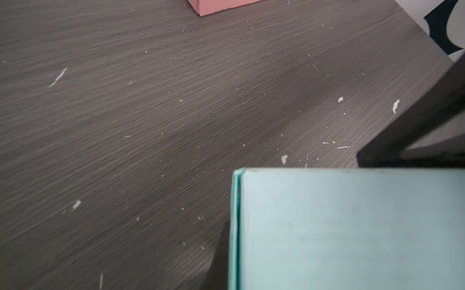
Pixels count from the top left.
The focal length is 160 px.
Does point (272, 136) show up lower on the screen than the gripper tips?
no
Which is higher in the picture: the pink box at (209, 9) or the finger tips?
the pink box at (209, 9)
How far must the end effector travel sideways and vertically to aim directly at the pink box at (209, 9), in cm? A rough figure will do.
left: 4 cm / up: 14 cm
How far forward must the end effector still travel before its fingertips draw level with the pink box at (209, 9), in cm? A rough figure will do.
around 22 cm
